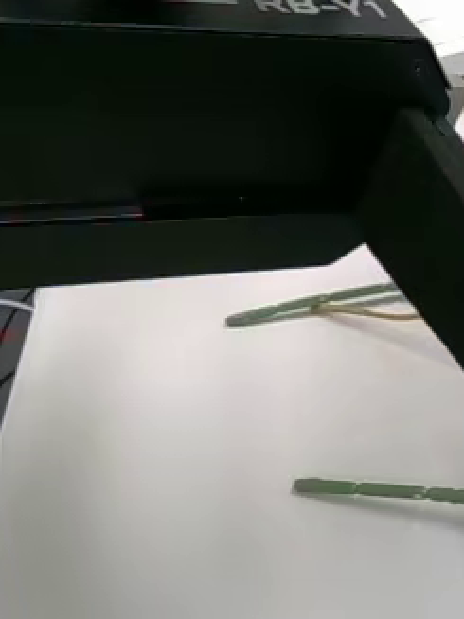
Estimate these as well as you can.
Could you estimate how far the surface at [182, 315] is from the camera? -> Close to 46.7 centimeters.
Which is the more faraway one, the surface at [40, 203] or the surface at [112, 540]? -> The surface at [112, 540], it's more distant.
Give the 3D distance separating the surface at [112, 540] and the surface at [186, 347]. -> Close to 12.4 centimeters.
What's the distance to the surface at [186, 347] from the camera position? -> Roughly 44.8 centimeters from the viewpoint.
